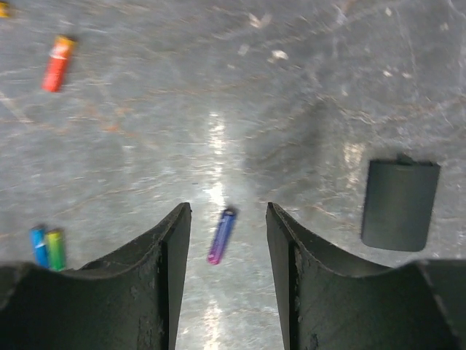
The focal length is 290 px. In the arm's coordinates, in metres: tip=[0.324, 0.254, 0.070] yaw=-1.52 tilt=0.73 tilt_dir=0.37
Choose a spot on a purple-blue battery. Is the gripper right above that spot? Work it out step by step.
Purple-blue battery: pixel (228, 215)
Going straight down, the gripper lands at: (249, 186)
Offset right in the picture ~ -0.014 m
Offset up in the picture ~ -0.021 m
Picture right, in the arm's axes = (cos(yaw), sin(yaw)) = (cos(-1.52), sin(-1.52)) = (0.051, -0.999)
Picture up, in the arm's axes = (-sin(yaw), cos(yaw)) = (0.999, 0.051)
Move = offset right * picture right + offset up * picture up = -0.014 * (0.051, -0.999) + (-0.021) * (0.999, 0.051) = (-0.022, 0.013) m
New position = tip + move = (0.324, 0.254) + (-0.022, 0.013) = (0.302, 0.267) m
Length of the move = sqrt((-0.022)**2 + 0.013**2) = 0.026 m
Lined up (within 0.02 m)? 0.026 >= 0.02, so no
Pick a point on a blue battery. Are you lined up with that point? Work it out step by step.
Blue battery: pixel (38, 232)
Going straight down, the gripper lands at: (249, 186)
Offset right in the picture ~ -0.192 m
Offset up in the picture ~ -0.051 m
Picture right, in the arm's axes = (cos(yaw), sin(yaw)) = (cos(-1.52), sin(-1.52)) = (0.051, -0.999)
Picture up, in the arm's axes = (-sin(yaw), cos(yaw)) = (0.999, 0.051)
Move = offset right * picture right + offset up * picture up = -0.192 * (0.051, -0.999) + (-0.051) * (0.999, 0.051) = (-0.061, 0.189) m
New position = tip + move = (0.324, 0.254) + (-0.061, 0.189) = (0.263, 0.443) m
Length of the move = sqrt((-0.061)**2 + 0.189**2) = 0.199 m
Lined up (within 0.02 m)? 0.199 >= 0.02, so no
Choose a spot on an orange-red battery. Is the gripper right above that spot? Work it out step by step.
Orange-red battery: pixel (62, 50)
Going straight down, the gripper lands at: (249, 186)
Offset right in the picture ~ -0.135 m
Offset up in the picture ~ 0.097 m
Picture right, in the arm's axes = (cos(yaw), sin(yaw)) = (cos(-1.52), sin(-1.52)) = (0.051, -0.999)
Picture up, in the arm's axes = (-sin(yaw), cos(yaw)) = (0.999, 0.051)
Move = offset right * picture right + offset up * picture up = -0.135 * (0.051, -0.999) + 0.097 * (0.999, 0.051) = (0.090, 0.140) m
New position = tip + move = (0.324, 0.254) + (0.090, 0.140) = (0.414, 0.394) m
Length of the move = sqrt(0.090**2 + 0.140**2) = 0.166 m
Lined up (within 0.02 m)? 0.166 >= 0.02, so no
